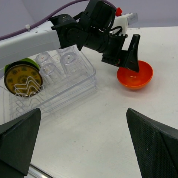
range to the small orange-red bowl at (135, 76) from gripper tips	40.4 centimetres.
